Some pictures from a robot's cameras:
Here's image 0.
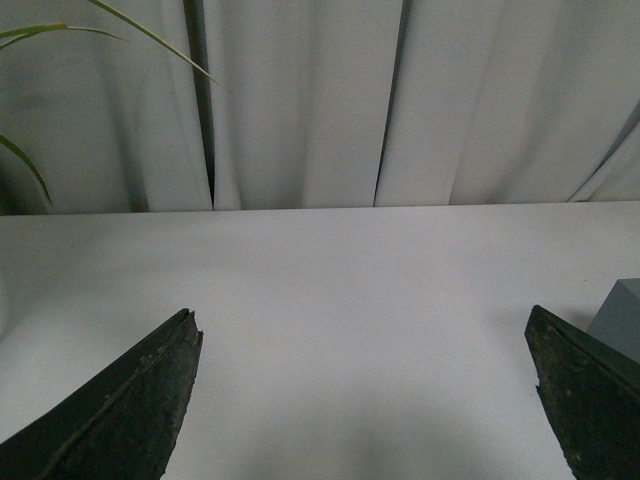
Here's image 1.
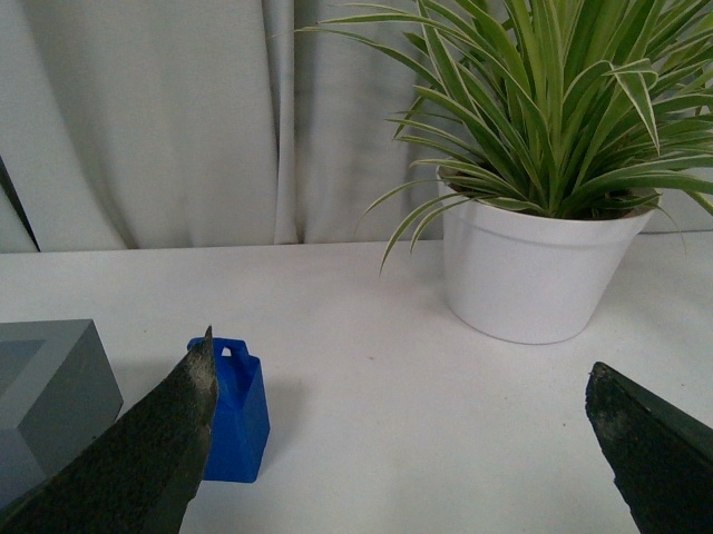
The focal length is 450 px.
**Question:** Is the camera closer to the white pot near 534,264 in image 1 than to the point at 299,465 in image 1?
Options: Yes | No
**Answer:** No

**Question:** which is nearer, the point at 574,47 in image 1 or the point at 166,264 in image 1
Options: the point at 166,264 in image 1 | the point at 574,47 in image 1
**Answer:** the point at 574,47 in image 1

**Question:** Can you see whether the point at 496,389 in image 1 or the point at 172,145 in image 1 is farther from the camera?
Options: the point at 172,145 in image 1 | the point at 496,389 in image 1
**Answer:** the point at 172,145 in image 1

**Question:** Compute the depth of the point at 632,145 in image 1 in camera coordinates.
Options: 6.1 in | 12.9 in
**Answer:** 12.9 in

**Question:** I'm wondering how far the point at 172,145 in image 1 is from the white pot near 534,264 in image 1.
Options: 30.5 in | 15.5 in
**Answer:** 15.5 in

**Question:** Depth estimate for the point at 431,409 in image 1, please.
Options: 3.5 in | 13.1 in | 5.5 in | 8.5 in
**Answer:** 13.1 in

